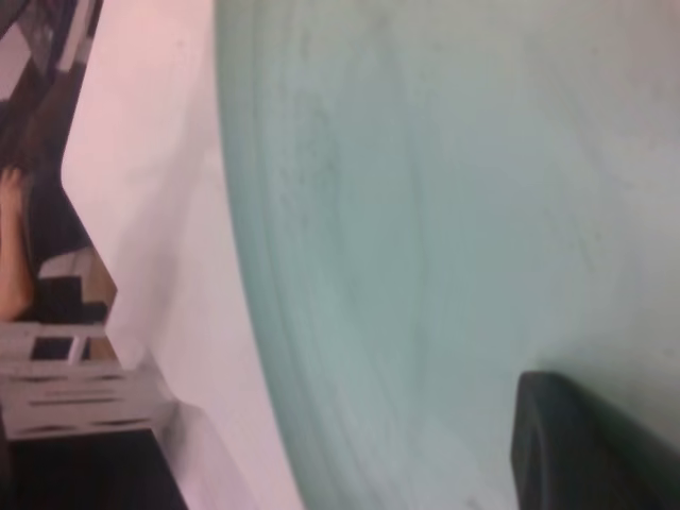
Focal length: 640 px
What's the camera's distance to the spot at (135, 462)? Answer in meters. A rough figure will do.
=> 1.16 m
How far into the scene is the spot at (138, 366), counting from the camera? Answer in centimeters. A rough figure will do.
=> 136 cm
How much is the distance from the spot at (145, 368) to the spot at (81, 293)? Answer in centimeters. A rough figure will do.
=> 100 cm
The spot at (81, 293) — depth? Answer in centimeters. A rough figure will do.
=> 222 cm
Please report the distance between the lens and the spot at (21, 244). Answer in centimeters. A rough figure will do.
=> 179 cm
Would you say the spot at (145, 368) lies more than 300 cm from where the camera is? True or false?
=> false
